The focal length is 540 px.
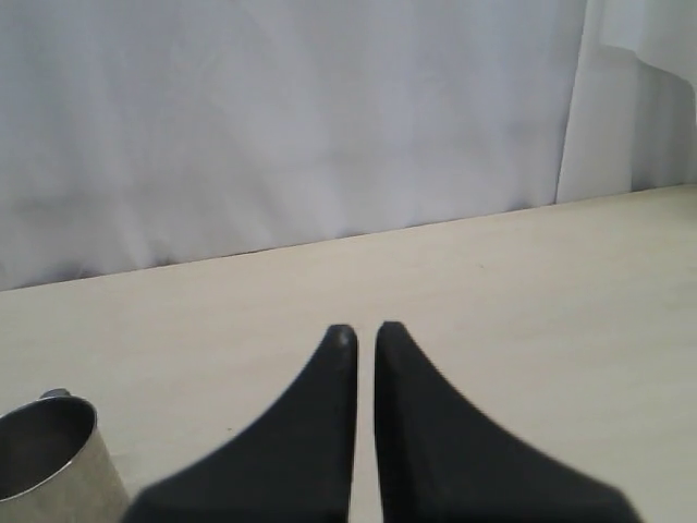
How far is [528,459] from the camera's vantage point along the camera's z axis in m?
0.065

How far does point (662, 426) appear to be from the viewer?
1.223ft

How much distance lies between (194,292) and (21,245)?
24.4cm

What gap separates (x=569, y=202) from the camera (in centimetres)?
73.5

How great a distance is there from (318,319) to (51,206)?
37.6 centimetres

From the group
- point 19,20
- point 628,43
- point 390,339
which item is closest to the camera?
point 390,339

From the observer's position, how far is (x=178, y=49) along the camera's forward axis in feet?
1.965

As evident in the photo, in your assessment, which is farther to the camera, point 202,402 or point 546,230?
point 546,230

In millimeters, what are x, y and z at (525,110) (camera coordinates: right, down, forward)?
(223, -163, 676)

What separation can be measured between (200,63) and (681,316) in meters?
0.547

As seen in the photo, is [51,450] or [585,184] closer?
[51,450]

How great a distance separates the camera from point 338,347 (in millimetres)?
102

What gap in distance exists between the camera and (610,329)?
1.562 feet

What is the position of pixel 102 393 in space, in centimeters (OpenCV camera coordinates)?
(-21.8, 13.7, 48.3)

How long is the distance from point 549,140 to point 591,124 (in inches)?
2.22

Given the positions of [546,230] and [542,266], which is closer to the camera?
[542,266]

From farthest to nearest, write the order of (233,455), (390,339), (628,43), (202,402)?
(628,43) → (202,402) → (390,339) → (233,455)

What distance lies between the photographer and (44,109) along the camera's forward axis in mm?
615

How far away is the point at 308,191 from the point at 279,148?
6.7 cm

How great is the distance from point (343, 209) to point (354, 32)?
0.219 metres

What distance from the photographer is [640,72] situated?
2.205ft

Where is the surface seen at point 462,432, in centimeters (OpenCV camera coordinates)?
(1.5, 2.6, 7.3)

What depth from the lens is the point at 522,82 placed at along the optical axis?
2.163 feet
